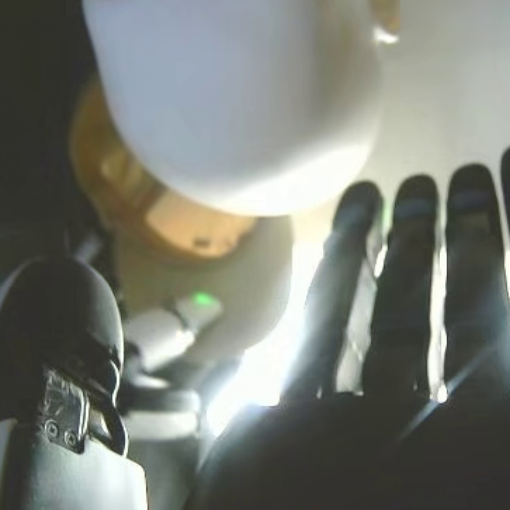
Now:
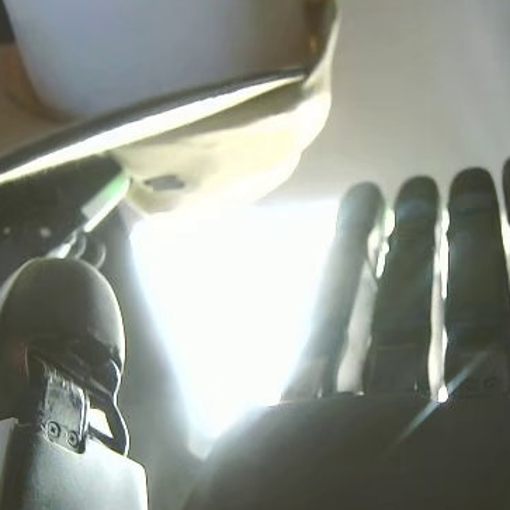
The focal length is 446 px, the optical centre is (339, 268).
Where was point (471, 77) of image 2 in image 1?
[508, 116]
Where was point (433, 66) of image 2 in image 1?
[470, 104]
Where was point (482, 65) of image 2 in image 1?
out of view
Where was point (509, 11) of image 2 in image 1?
out of view
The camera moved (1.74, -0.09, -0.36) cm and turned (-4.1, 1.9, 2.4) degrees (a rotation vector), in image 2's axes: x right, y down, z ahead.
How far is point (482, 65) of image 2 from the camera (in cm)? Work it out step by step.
Same point in image 1: out of view, so can't triangulate
Estimated depth ≈ 45.3 cm
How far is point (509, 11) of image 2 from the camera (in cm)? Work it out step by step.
Same point in image 1: out of view, so can't triangulate
Estimated depth ≈ 41.5 cm
